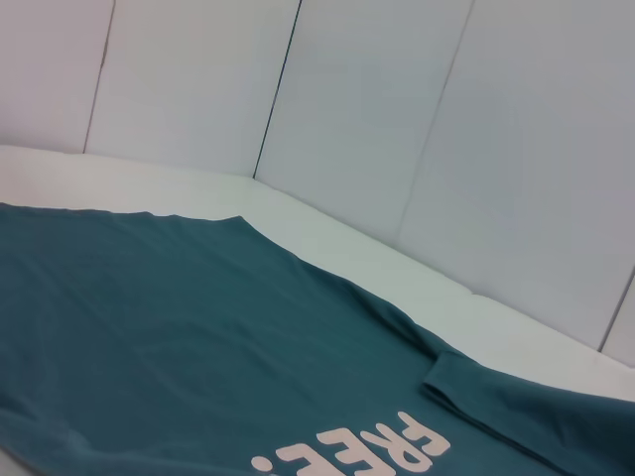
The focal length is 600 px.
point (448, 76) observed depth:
103.3 cm
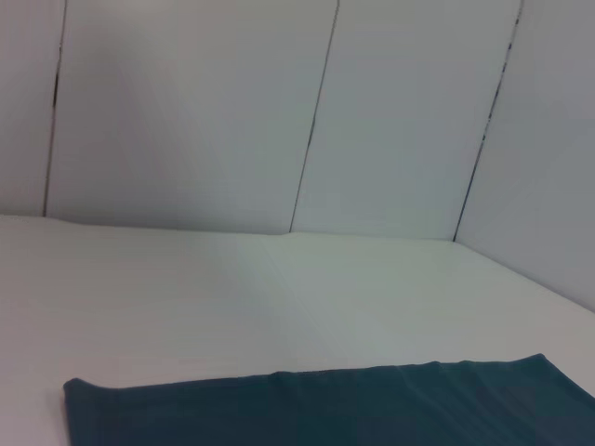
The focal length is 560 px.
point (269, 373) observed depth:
53.0 cm
